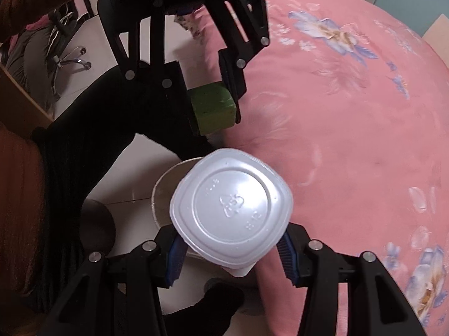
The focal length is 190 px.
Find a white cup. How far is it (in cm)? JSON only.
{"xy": [231, 208], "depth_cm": 7.0}
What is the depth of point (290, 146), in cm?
18.7
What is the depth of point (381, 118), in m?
0.244
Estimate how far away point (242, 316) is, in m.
0.548
